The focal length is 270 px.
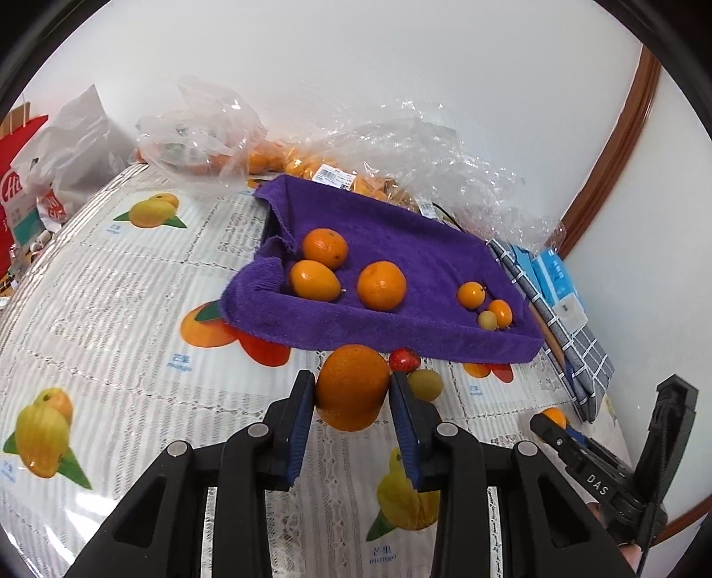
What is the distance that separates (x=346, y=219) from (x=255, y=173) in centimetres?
16.5

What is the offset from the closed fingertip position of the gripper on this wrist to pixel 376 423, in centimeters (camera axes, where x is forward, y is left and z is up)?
(4.5, -1.7, -4.4)

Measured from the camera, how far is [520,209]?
0.54 metres

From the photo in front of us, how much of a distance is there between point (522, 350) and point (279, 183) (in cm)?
33.2

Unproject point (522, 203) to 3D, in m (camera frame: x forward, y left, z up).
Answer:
(0.539, -0.417, 0.258)

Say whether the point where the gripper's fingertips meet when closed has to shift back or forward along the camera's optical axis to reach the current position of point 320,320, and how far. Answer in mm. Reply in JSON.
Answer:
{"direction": "forward", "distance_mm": 49}

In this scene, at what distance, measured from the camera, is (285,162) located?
37.1 centimetres

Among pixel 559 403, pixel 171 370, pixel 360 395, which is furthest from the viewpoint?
pixel 559 403

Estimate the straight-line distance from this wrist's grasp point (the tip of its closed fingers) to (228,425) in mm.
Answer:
79

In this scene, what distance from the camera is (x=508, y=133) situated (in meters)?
0.42

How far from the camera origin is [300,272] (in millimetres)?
202

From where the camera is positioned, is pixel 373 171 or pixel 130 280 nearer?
pixel 130 280

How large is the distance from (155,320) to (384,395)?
162 millimetres

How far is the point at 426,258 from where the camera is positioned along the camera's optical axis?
1.149 ft

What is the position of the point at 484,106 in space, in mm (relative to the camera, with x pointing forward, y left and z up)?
(380, -260, 397)

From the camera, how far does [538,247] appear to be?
53.2cm

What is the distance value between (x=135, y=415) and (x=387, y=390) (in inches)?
5.71

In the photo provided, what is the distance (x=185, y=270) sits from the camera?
0.20 meters

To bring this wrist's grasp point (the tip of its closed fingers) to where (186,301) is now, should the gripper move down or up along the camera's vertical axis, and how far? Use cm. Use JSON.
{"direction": "up", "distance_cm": 4.0}

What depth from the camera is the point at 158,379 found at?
135 mm

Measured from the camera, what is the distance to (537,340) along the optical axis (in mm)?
268

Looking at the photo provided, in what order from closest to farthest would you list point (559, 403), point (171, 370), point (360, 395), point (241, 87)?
point (360, 395)
point (171, 370)
point (559, 403)
point (241, 87)

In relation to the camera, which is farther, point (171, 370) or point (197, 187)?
point (197, 187)

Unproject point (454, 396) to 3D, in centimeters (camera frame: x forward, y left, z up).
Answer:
(21.8, -9.0, -7.6)

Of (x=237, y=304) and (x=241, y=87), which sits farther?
(x=241, y=87)

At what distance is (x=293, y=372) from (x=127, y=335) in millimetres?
123

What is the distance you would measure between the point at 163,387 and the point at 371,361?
0.417 ft
